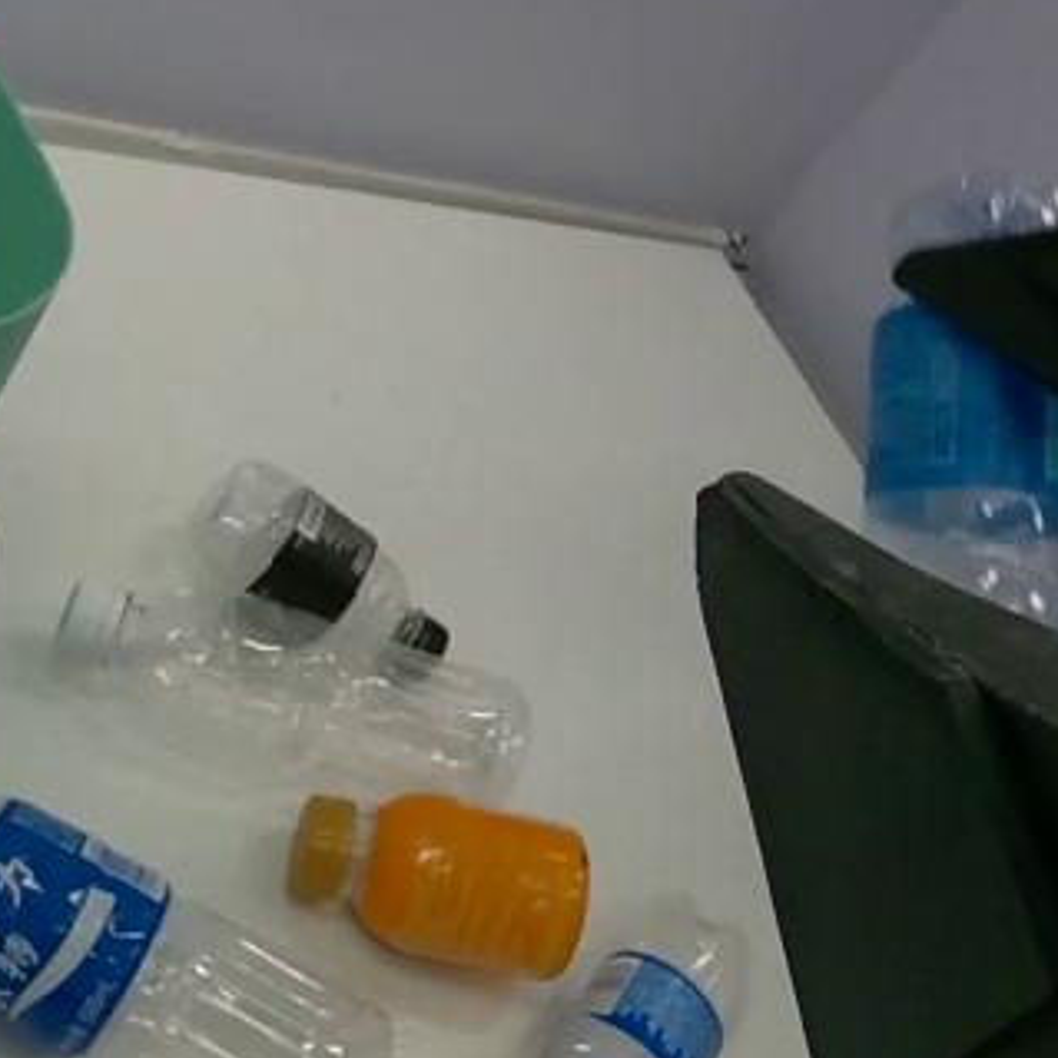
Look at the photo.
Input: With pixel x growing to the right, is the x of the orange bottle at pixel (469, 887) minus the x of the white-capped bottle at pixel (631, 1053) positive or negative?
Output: negative
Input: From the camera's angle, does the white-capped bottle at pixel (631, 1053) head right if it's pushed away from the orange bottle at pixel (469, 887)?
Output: yes
